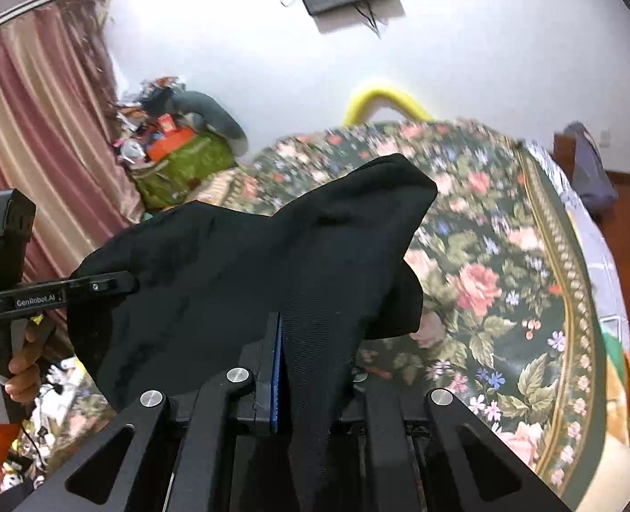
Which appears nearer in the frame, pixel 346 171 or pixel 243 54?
pixel 346 171

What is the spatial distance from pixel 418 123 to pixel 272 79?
3.440ft

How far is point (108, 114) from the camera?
1379 millimetres

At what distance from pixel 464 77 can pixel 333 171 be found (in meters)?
0.96

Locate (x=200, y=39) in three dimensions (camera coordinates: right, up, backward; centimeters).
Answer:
(-63.3, 126.3, -114.3)

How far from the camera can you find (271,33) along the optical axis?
1052mm

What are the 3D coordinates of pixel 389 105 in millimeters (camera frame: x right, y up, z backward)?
(371, 722, -1168)

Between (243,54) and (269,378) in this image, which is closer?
(269,378)

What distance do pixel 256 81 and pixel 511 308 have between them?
156.4 cm

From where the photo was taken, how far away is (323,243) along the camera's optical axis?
143 mm

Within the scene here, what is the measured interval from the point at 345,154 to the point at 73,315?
595 millimetres

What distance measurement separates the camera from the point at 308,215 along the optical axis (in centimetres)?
15.9

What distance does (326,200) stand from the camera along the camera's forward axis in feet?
0.51

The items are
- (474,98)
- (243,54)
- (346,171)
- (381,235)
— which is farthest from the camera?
(243,54)

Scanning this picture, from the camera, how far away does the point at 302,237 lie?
158mm

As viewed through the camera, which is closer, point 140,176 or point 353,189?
point 353,189

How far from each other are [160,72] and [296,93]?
101.8 centimetres

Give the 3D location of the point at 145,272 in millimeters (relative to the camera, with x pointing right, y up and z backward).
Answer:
(-149, -15, -213)

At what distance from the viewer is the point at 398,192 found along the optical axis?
15.1 centimetres

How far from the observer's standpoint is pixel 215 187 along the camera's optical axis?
1.00 metres

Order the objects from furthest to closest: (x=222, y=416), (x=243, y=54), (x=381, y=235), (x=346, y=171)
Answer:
(x=243, y=54)
(x=346, y=171)
(x=381, y=235)
(x=222, y=416)

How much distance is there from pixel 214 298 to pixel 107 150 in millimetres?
1974

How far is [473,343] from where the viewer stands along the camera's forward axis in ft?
0.65
